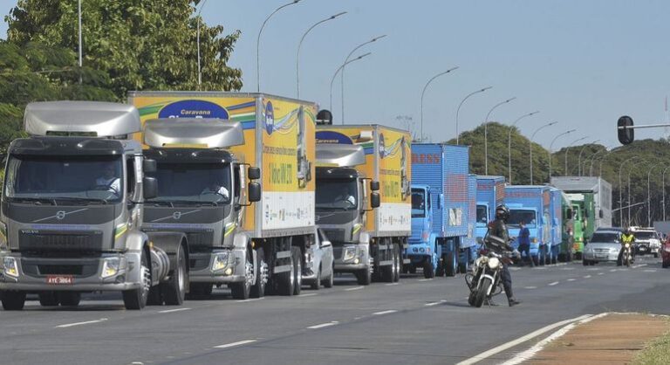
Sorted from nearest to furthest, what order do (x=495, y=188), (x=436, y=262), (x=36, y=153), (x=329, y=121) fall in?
(x=36, y=153)
(x=436, y=262)
(x=495, y=188)
(x=329, y=121)

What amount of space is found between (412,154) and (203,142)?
20.1 m

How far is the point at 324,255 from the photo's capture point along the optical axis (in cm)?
3588

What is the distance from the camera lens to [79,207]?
971 inches

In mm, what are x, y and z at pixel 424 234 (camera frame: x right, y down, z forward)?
(2439, 1416, 46312)

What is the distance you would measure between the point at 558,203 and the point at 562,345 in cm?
5759

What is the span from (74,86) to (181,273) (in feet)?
57.8

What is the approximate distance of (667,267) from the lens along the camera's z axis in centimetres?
6475

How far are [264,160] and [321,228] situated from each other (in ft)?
27.9

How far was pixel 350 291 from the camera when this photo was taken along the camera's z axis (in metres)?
34.8

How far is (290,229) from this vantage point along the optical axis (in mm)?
32062

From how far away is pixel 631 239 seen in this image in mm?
69062

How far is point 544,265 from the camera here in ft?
230

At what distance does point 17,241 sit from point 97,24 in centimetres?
3914

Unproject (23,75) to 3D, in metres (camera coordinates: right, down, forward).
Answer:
(-7.41, -2.55, 40.44)

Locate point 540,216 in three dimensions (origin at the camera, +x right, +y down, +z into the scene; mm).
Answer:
(8198, 1340, 67750)

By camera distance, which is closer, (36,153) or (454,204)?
(36,153)

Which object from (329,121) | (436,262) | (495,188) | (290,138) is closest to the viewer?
(290,138)

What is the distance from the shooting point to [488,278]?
2719 centimetres

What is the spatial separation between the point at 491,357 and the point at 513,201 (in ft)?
174

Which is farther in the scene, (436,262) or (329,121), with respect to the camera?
(329,121)

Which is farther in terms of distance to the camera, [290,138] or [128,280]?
[290,138]

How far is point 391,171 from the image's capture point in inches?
1666
